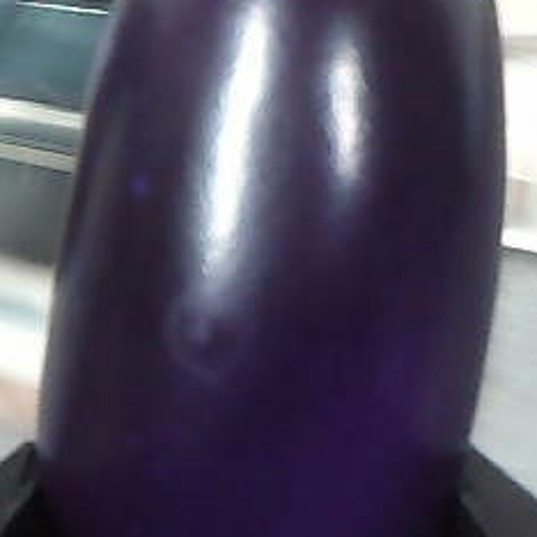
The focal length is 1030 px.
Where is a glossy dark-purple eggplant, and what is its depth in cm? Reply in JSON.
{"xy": [276, 294], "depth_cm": 8.7}
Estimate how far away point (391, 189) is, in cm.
8.7
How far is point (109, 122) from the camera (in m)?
0.095
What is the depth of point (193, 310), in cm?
8.8
